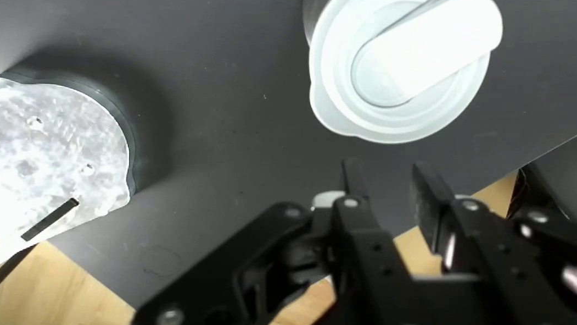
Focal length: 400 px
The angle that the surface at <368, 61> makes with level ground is 2°.
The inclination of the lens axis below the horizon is 62°.
